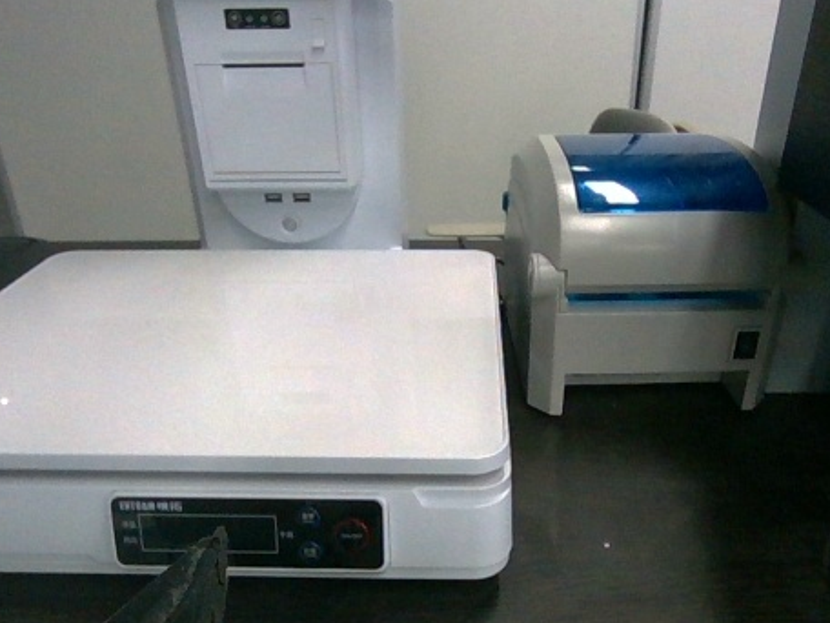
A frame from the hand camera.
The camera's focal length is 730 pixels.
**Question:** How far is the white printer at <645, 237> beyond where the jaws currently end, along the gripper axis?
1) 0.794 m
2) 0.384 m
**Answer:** 2

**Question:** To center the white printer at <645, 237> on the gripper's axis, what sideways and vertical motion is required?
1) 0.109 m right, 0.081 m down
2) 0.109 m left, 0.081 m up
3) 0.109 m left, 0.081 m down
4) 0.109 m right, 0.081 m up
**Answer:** 1

